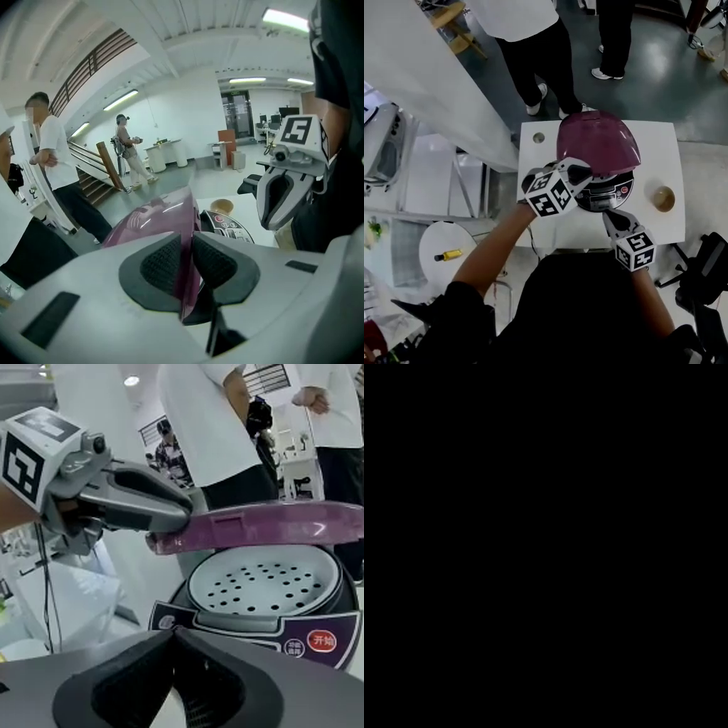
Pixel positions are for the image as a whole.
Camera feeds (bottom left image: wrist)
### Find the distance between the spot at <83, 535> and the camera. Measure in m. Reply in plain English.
The spot at <83, 535> has a depth from the camera of 0.203 m.

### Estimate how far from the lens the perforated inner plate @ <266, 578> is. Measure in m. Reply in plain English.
The range from the camera to the perforated inner plate @ <266, 578> is 0.330 m.

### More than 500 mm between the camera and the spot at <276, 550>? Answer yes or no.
No.

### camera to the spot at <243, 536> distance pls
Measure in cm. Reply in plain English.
The camera is separated from the spot at <243, 536> by 15.9 cm.

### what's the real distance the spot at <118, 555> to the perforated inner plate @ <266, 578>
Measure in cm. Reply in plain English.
The distance from the spot at <118, 555> to the perforated inner plate @ <266, 578> is 67.2 cm.

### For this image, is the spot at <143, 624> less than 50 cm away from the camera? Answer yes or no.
No.

